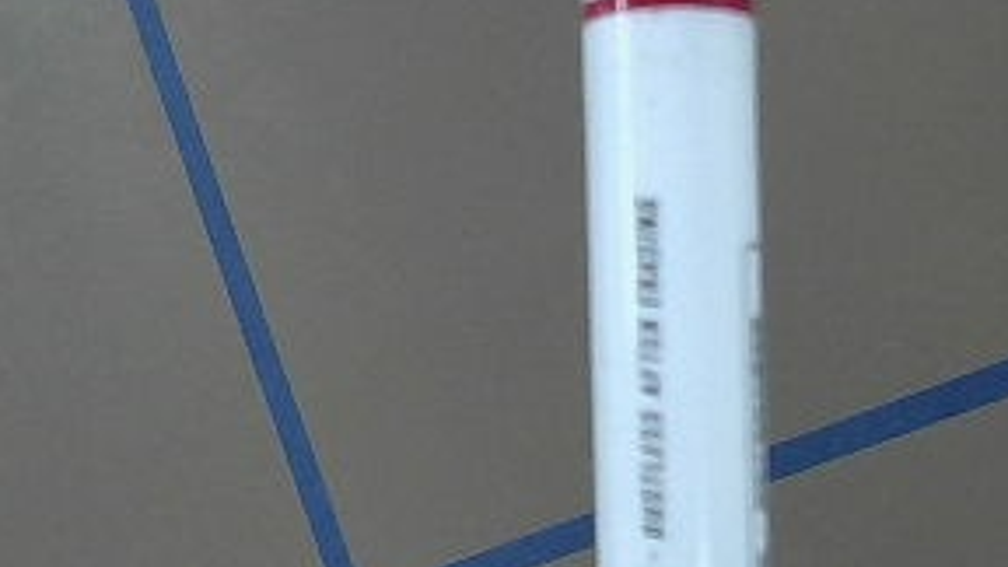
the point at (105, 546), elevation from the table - 0 in
